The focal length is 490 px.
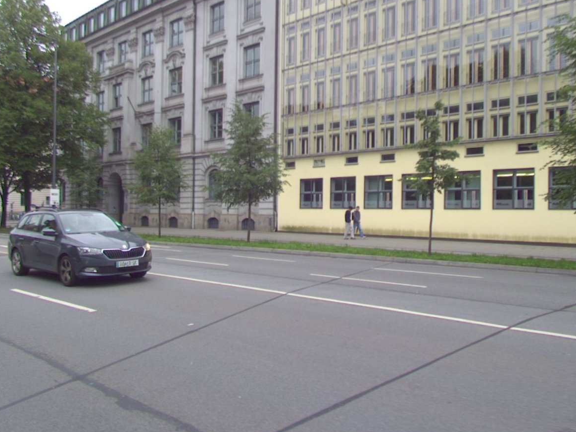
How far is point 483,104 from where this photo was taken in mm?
24425

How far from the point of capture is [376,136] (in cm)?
3463

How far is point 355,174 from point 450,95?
7.08m

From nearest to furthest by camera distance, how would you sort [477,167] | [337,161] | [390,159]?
1. [477,167]
2. [390,159]
3. [337,161]

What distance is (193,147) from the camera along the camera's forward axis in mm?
40097

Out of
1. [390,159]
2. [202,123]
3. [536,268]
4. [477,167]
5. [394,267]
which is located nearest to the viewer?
[394,267]

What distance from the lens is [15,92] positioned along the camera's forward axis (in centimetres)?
3749

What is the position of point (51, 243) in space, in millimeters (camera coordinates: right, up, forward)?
(-4778, -528, 9994)

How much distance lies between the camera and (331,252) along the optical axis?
18.4 m

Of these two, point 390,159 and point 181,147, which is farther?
point 181,147

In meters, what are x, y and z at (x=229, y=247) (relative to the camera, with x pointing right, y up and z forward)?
(-2.41, -1.28, 20.58)

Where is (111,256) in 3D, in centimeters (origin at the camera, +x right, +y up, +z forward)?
(-375, -84, 1053)

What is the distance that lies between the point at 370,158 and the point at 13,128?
28.8 meters

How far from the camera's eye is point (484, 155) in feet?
80.5

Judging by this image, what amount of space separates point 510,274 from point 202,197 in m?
30.4

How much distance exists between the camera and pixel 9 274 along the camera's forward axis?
10179 mm

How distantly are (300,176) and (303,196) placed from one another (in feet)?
4.25

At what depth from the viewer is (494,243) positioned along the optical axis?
22098 mm

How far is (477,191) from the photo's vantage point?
25.2 metres

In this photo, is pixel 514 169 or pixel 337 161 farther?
pixel 337 161

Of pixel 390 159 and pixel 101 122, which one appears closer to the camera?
pixel 390 159

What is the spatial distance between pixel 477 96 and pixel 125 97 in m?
32.8

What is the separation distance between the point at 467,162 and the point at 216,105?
20.7 meters
